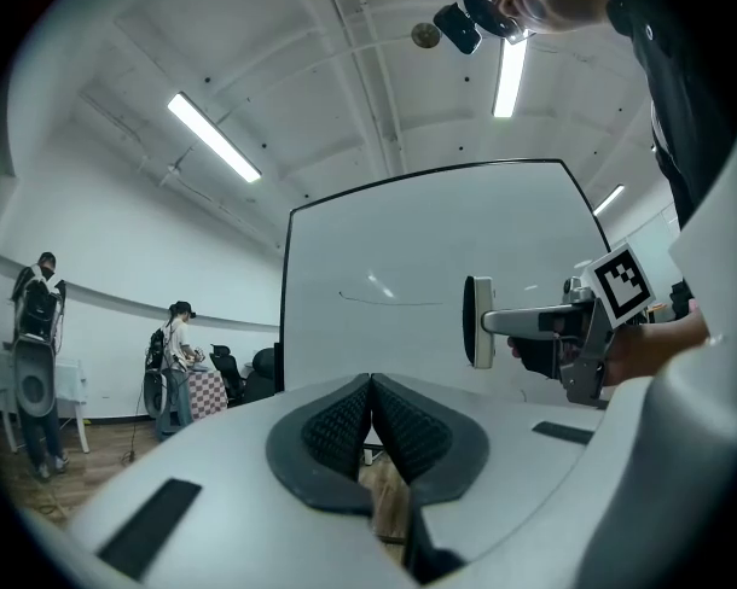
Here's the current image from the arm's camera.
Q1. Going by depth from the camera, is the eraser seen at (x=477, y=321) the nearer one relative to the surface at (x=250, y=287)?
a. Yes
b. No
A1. a

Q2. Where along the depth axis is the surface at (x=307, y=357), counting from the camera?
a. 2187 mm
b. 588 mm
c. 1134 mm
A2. b

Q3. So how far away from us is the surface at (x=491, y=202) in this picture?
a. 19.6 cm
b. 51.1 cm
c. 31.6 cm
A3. b

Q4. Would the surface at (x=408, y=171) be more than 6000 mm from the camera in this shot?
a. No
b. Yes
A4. a

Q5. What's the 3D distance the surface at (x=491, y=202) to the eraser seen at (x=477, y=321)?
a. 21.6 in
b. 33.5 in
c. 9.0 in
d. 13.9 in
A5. a

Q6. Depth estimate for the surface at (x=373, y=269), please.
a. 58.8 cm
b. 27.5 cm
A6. a

